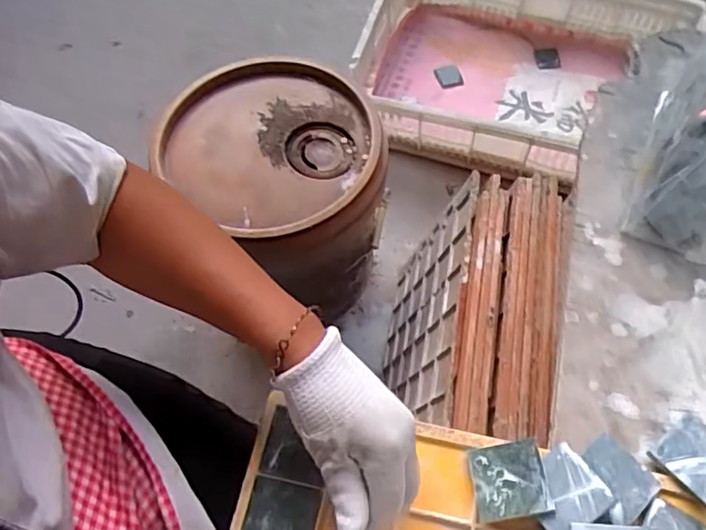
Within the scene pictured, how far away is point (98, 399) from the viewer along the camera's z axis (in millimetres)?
446

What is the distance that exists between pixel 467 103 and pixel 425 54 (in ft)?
0.40

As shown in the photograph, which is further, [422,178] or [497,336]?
[422,178]

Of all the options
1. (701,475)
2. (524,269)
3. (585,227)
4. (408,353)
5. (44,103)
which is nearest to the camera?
(701,475)

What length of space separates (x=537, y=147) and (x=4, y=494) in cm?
87.3

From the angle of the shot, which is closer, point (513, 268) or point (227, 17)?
point (513, 268)

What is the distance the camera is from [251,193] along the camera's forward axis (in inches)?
27.15

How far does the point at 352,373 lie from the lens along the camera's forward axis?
375 mm

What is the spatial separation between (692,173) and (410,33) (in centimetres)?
76.1

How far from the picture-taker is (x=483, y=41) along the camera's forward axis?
1.10m

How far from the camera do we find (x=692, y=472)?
401 millimetres

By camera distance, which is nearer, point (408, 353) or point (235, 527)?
point (235, 527)

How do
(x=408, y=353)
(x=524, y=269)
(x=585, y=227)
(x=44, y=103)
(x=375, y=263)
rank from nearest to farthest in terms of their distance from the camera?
(x=585, y=227)
(x=524, y=269)
(x=408, y=353)
(x=375, y=263)
(x=44, y=103)

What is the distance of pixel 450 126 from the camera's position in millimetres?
967

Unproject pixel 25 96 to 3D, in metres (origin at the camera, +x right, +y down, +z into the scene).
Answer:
(-0.742, -0.382, 1.319)

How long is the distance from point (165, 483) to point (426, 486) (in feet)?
0.61

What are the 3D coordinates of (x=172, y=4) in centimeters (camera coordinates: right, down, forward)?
(-35.2, -50.7, 113.5)

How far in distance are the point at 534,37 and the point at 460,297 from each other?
689mm

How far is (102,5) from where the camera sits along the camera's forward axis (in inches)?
46.16

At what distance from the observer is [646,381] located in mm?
444

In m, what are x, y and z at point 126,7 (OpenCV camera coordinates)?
(-0.448, -0.510, 1.154)

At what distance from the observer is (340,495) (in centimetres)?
35.4

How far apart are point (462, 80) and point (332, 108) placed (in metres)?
0.45
